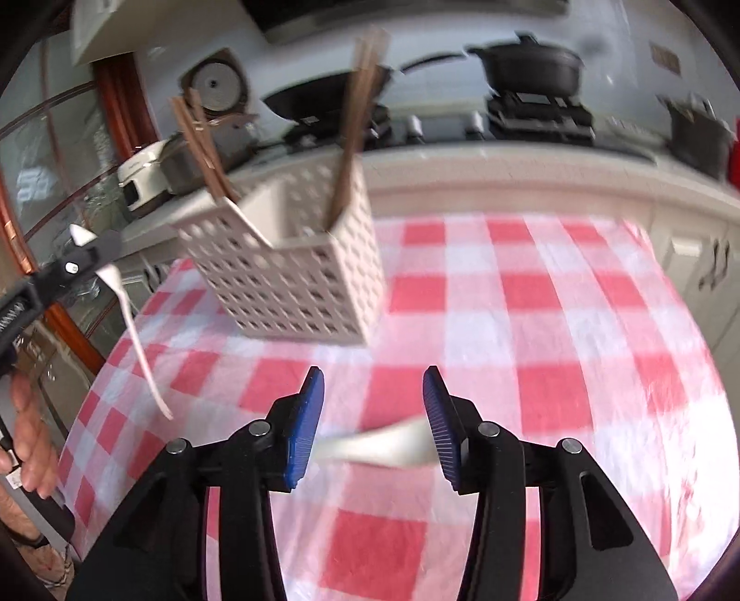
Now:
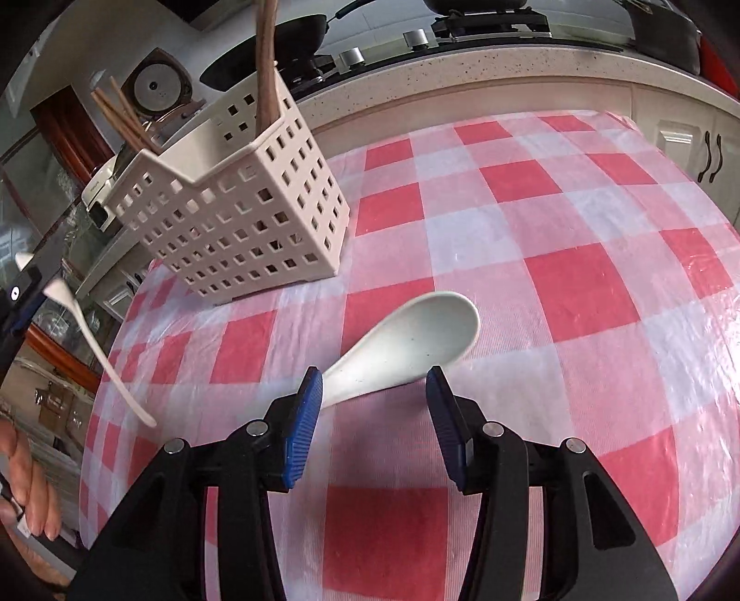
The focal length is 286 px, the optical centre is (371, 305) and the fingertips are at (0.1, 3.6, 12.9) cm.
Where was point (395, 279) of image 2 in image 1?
[414, 362]
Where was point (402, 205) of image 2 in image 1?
[429, 293]
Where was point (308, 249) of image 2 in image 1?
[350, 323]
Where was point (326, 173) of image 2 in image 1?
[376, 256]
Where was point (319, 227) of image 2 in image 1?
[363, 305]
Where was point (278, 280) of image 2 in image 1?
[314, 336]
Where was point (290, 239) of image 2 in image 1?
[338, 312]
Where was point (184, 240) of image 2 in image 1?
[241, 282]
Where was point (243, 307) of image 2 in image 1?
[277, 349]
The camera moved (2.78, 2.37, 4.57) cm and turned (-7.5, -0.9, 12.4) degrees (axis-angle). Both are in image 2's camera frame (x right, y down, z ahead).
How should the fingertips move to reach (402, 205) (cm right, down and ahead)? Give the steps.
In image 1: (429, 293)
Lens distortion: too large to triangulate
Depth by eye ≈ 22.4 cm
Right of the camera ≈ 2.5 cm
Down from the camera ≈ -8.3 cm
Offset = (right, down, depth) − fingertips = (2.5, -8.3, 22.4) − (0.1, 3.6, 12.9) = (2.4, -11.9, 9.5) cm
If I closed now, would that point be between the fingertips? no
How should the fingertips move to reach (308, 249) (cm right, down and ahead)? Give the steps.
In image 1: (350, 323)
Lens distortion: small
Without the rotation = (350, 323) rotated by (7.5, 0.9, -12.4) degrees = (355, 289)
Shift in x = 355 − 308 = 47 px
Pixels from centre = 355 − 371 = -16 px
Depth = (focal length × move right − pixels from centre × move ahead) / shift = (286 × 2.78 − (-16) × 4.57) / 47 = (795.08 − (-73.12)) / 47 = 868.2 / 47 = 18.5 cm
Right of the camera ≈ -4.2 cm
Down from the camera ≈ -3.8 cm
Offset = (right, down, depth) − fingertips = (-4.2, -3.8, 18.5) − (0.1, 3.6, 12.9) = (-4.3, -7.4, 5.6) cm
If I closed now, would that point be between the fingertips? no
